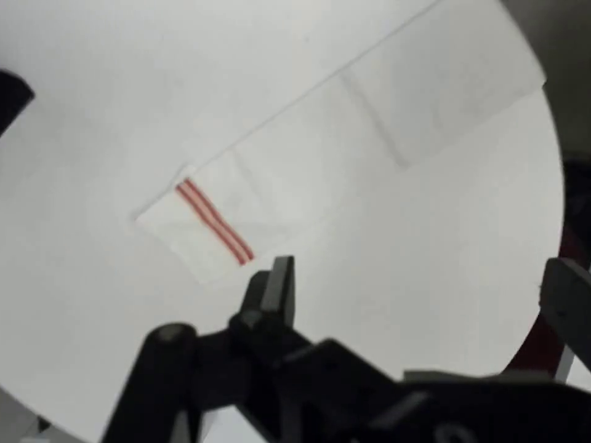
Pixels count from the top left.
Question: Give an estimate of the distance between the spot at pixel <208, 212> and the spot at pixel <495, 21>. [cm] Number only.
Answer: 40.8

Question: What's the camera's distance to the spot at pixel <208, 212>, in cm? Number only.
Answer: 59.7

Question: Which is farther away in this picture, the spot at pixel <401, 397> or the spot at pixel <49, 377>?
Answer: spot at pixel <49, 377>

Question: What's the distance to the spot at pixel <334, 64> from the camera position, in cm? Number only.
Answer: 51.4

Question: How far into the scene is the spot at pixel <495, 21>, counting from the camera, in cm? Number only.
Answer: 48.0

Question: How far does the spot at pixel <344, 294> lie from the point of view of this shot, in cm? Number only.
Answer: 62.9

Question: How far away does the spot at pixel <298, 323> sit from the point where this was shot, in cm? Number only.
Answer: 65.3

